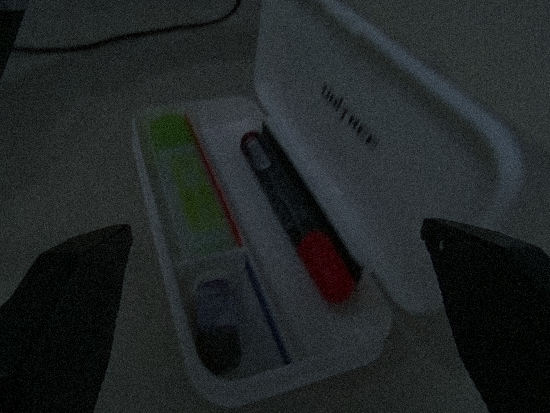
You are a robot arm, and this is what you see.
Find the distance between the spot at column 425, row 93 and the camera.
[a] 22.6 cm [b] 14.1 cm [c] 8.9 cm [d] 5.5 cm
b

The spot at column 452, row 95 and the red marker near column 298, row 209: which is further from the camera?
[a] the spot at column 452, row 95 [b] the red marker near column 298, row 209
b

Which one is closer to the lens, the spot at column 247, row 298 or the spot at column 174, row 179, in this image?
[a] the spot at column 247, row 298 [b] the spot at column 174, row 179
a

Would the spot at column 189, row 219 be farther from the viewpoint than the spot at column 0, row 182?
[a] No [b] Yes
a

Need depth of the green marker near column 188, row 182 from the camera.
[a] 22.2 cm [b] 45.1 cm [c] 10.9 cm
a

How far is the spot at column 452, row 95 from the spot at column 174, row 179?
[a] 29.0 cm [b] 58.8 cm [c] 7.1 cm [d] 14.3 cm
d

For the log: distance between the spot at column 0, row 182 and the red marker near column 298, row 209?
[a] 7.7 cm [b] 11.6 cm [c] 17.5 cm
c

